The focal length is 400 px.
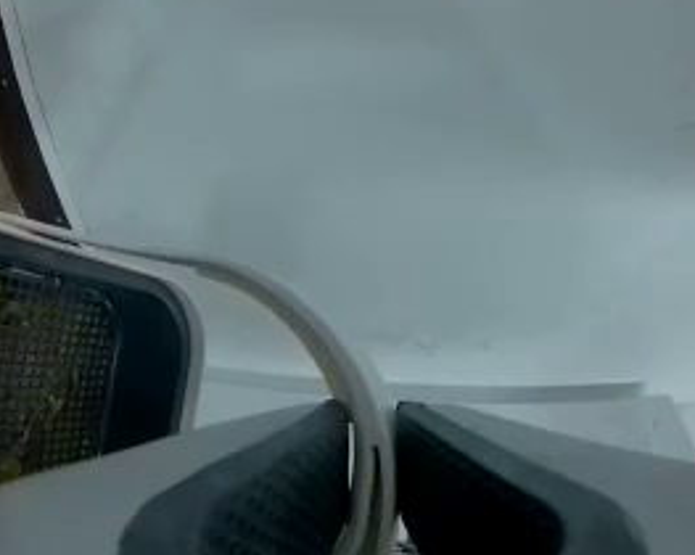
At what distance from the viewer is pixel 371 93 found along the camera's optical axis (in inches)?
11.23

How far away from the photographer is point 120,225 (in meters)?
0.396

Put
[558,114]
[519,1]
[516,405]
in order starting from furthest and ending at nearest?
1. [516,405]
2. [558,114]
3. [519,1]

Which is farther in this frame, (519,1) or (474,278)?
(474,278)

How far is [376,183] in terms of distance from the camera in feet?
1.090

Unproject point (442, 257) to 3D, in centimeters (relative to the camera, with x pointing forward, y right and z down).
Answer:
(37.0, 9.0, -1.8)

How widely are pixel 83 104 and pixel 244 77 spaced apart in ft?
0.563

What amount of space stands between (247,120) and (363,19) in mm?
126

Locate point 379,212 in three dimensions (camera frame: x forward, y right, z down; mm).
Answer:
(349, 28, -57)

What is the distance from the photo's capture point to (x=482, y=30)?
24.5 cm

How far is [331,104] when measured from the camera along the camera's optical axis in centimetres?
29.5

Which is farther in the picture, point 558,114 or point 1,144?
point 1,144

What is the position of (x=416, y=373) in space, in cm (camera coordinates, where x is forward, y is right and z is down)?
(48.2, 8.3, 11.8)

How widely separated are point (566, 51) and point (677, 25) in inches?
3.82

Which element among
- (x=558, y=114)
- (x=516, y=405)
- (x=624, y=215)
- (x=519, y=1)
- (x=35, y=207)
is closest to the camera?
(x=519, y=1)

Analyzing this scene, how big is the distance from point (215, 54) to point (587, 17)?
0.291 m

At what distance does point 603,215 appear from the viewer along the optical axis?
319mm

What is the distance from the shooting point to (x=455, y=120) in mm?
289

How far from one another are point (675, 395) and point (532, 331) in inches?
10.81

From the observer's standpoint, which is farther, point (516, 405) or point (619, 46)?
point (516, 405)

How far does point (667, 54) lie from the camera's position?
8.89 inches

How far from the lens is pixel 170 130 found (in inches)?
12.76

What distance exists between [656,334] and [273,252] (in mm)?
439
